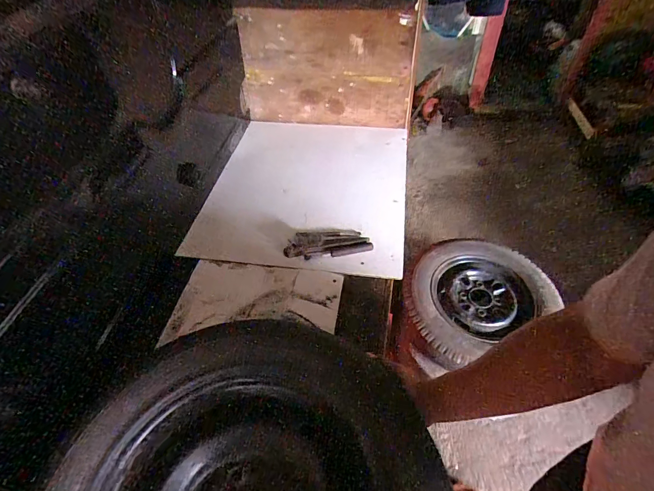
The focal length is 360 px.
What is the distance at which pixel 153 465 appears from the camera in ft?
1.586

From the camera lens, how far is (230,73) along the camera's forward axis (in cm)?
114.2

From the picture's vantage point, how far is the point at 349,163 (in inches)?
47.60

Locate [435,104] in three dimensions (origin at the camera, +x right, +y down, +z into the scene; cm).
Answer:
(66.9, -86.9, 221.2)

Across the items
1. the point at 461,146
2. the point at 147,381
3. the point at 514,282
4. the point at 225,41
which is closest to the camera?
the point at 147,381

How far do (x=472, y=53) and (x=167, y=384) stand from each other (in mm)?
2292

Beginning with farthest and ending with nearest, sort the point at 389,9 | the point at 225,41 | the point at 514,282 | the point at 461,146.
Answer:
the point at 461,146
the point at 514,282
the point at 225,41
the point at 389,9

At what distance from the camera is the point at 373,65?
1.055 metres

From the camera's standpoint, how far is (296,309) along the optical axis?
0.782 m

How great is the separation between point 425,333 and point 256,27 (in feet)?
3.391

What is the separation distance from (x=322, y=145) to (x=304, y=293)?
24.33 inches

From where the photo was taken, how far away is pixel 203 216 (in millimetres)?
964

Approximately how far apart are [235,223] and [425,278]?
2.170 feet

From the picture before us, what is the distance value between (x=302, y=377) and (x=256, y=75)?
3.198 feet

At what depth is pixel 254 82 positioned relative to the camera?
1.166 meters

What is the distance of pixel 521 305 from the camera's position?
1143 mm

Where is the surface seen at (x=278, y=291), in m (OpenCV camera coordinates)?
(-0.110, 0.103, 0.810)

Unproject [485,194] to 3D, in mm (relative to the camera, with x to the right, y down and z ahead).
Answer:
(905, -290, 2047)

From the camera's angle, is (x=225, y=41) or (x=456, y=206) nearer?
(x=225, y=41)

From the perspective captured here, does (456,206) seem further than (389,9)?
Yes

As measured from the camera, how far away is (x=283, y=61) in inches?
44.12

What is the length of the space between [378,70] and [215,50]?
1.646 ft

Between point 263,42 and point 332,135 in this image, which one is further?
point 332,135
